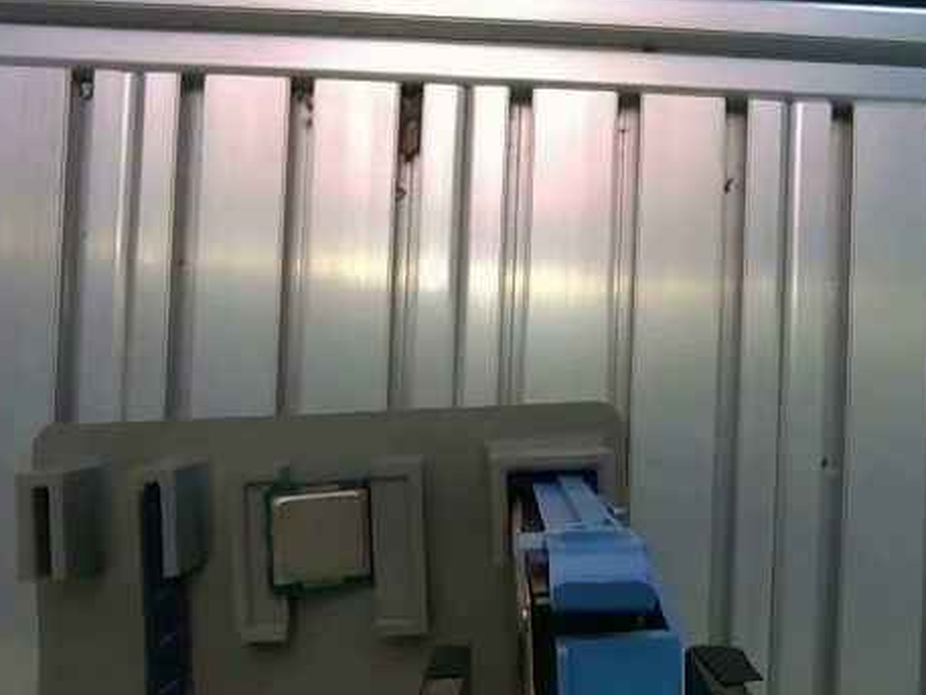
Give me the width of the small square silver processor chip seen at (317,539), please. 3cm.
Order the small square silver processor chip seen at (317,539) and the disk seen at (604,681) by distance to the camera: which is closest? The disk.
